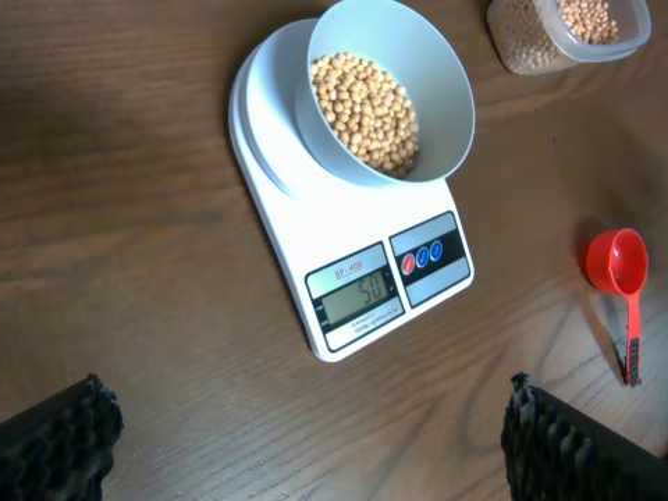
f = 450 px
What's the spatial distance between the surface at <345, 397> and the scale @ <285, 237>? about 11.9 centimeters
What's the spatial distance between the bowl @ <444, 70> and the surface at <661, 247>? about 40.3 centimeters
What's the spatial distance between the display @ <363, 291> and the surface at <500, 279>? about 15.6 centimeters
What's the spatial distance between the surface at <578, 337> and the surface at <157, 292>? about 38.6 centimeters
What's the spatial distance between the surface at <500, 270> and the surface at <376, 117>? about 18.8 centimeters
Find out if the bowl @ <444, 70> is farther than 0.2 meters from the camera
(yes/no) yes
